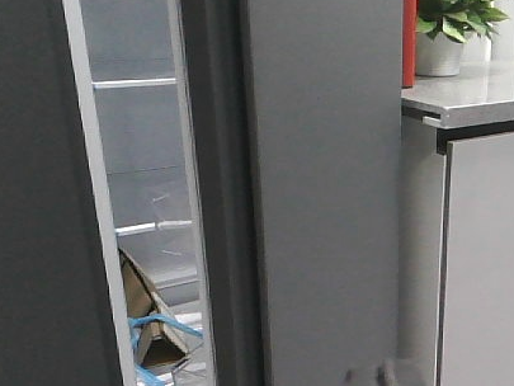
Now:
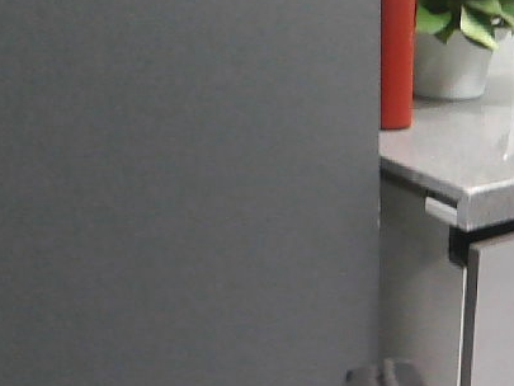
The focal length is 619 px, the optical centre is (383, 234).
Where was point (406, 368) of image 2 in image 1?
on the gripper
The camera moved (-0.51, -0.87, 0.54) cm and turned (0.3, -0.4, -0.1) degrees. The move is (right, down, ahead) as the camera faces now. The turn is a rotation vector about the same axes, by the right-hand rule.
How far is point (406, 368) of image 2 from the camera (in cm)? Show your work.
In image 1: it moves with the camera, so can't triangulate
Estimated depth ≈ 11.0 cm
